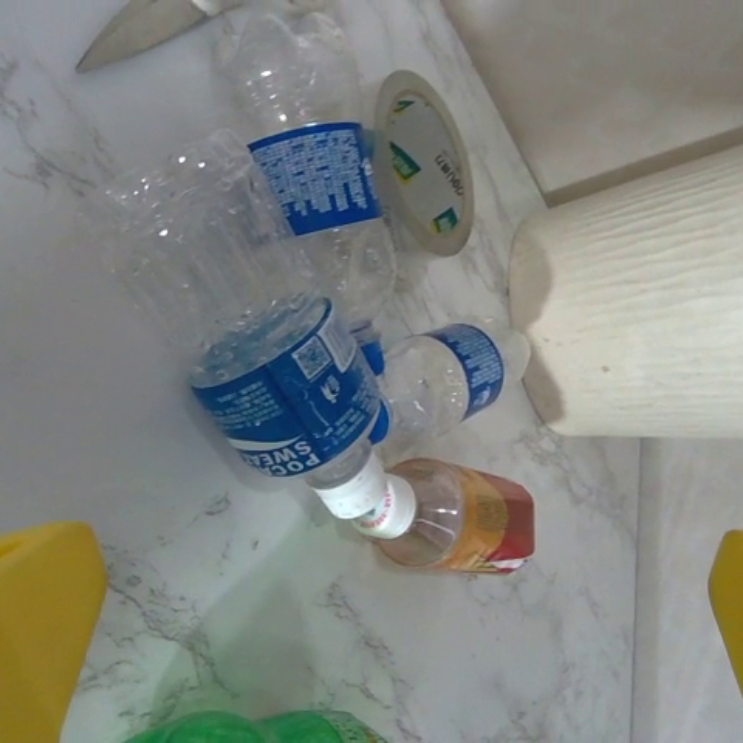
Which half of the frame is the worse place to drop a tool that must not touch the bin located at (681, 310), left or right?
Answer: right
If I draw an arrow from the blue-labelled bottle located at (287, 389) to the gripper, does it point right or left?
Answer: right
